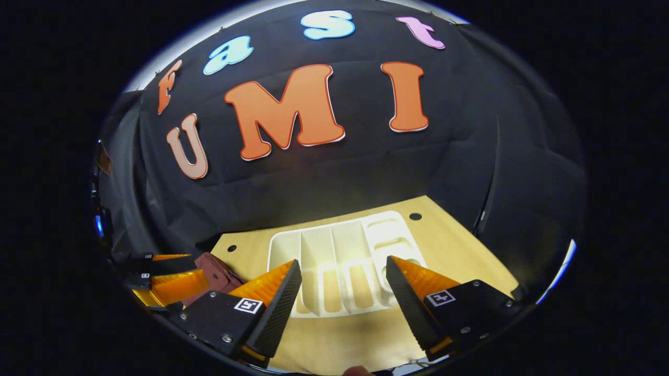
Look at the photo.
point <399, 139> observed depth	51.4 cm
measured distance point <287, 180> to point <399, 139>	42.6 cm
camera depth of point <287, 180>	59.0 cm
measured distance point <423, 154> to point <360, 172>	25.4 cm
closer to viewer point <262, 219> vs point <197, 162>	Point <197, 162>
estimated 3D distance, point <434, 170> to point <262, 219>	77.9 cm
